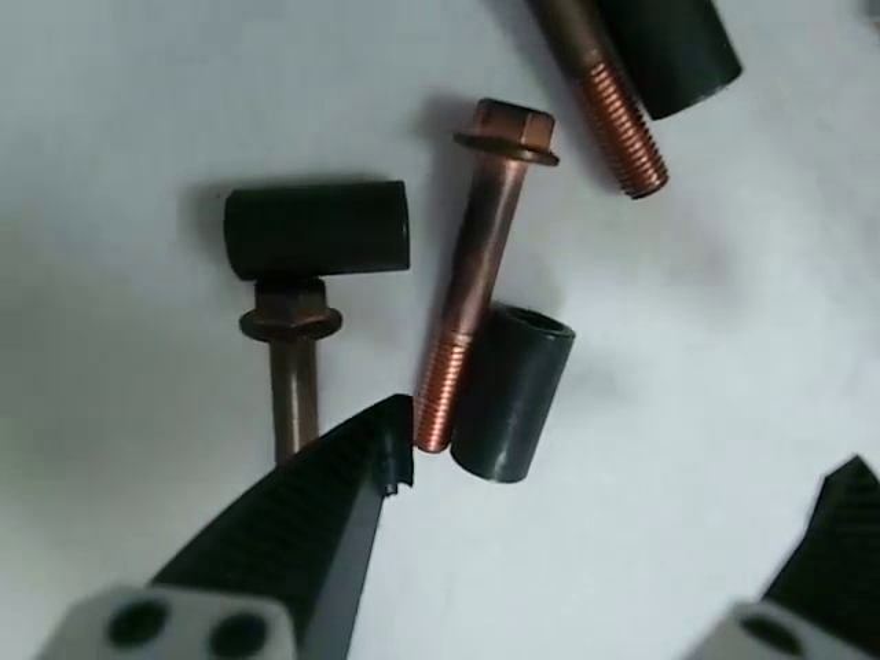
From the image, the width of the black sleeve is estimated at 1.8 centimetres.
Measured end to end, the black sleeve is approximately 3.7 centimetres.
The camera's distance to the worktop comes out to 12.3 centimetres.
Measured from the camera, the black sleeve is 12.8 centimetres away.
